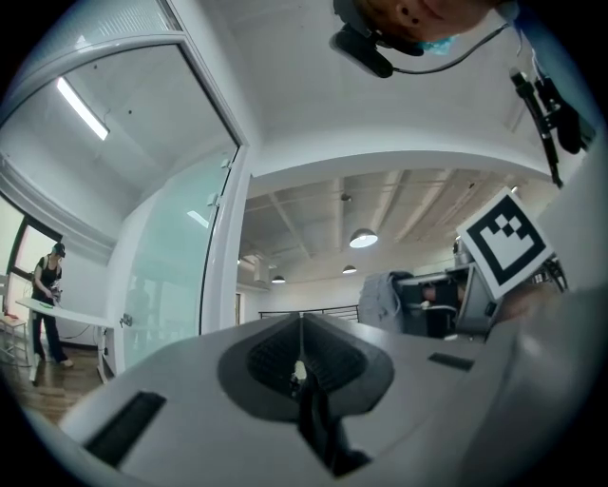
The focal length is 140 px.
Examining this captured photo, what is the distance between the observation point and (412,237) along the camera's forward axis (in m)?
5.06

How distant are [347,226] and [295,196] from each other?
2195mm

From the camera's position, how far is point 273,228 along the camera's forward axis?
162.10 inches

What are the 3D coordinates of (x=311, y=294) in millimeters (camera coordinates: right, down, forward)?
(302, 2110, 5669)

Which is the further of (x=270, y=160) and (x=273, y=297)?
(x=273, y=297)

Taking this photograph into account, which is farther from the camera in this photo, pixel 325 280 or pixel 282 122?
pixel 325 280

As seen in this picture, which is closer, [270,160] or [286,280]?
[270,160]

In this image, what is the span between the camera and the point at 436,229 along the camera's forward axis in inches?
182.63

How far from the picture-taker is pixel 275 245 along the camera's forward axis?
4.99 m

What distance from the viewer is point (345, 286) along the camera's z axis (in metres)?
5.49

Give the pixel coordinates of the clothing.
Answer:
(378, 300)

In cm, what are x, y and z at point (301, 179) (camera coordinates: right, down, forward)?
(-1.7, -51.3, 109.5)

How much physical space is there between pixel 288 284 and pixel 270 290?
872 millimetres

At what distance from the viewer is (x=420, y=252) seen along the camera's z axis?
16.717ft

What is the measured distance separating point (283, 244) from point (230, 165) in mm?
4202

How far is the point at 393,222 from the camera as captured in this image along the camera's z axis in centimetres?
446.1

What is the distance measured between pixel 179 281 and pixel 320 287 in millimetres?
5541

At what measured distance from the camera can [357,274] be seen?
5506 mm
